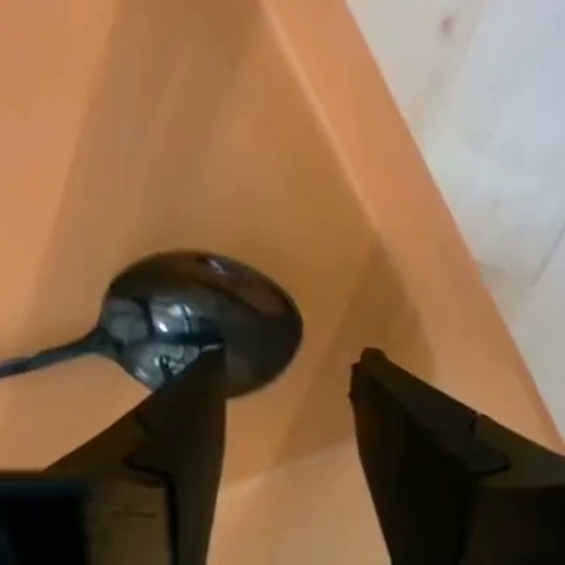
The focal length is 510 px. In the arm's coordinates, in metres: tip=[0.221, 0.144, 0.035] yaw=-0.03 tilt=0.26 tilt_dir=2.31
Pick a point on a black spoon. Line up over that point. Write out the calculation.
Black spoon: pixel (192, 305)
Going straight down, the gripper lands at: (302, 329)
Offset right in the picture ≈ -0.028 m
Offset up in the picture ≈ 0.008 m
Picture right, in the arm's axes = (cos(yaw), sin(yaw)) = (cos(-0.03), sin(-0.03)) = (1.000, -0.030)
Picture up, in the arm's axes = (-sin(yaw), cos(yaw)) = (0.030, 1.000)
Move = offset right × picture right + offset up × picture up = -0.028 × (1.000, -0.030) + 0.008 × (0.030, 1.000) = (-0.028, 0.009) m
Goal = tip + move = (0.221, 0.144) + (-0.028, 0.009) = (0.193, 0.153) m
Length of the move = √((-0.028)² + 0.009²) = 0.029 m
Lined up already (within 0.02 m)? 0.029 ≥ 0.02, so no
